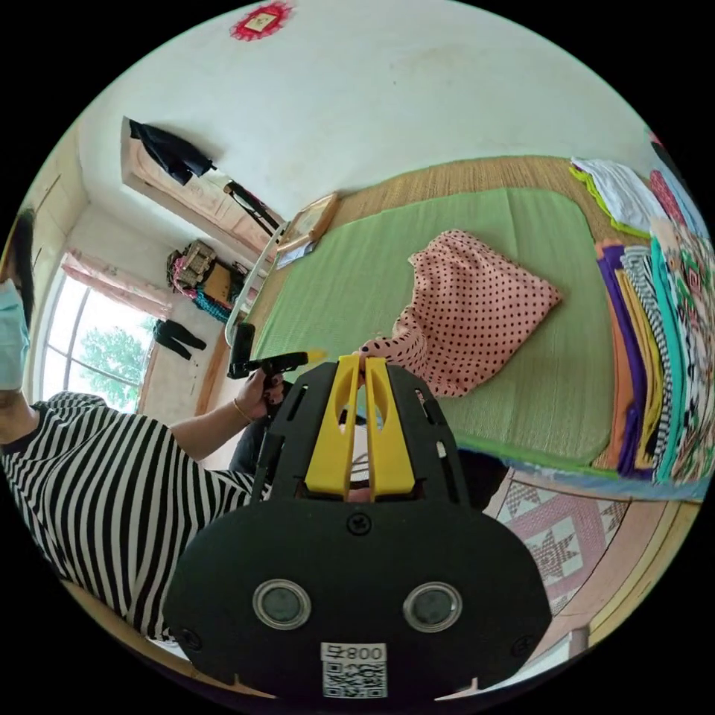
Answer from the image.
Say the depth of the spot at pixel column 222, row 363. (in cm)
The depth is 274.7 cm.
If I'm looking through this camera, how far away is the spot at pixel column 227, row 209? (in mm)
Roughly 1268 mm.
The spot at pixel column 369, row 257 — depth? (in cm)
It's roughly 59.7 cm from the lens.
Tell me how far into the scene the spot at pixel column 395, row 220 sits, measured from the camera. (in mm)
Looks like 580 mm.
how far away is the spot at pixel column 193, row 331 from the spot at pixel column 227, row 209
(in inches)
I'd say 74.6 in.
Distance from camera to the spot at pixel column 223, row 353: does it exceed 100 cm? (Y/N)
Y
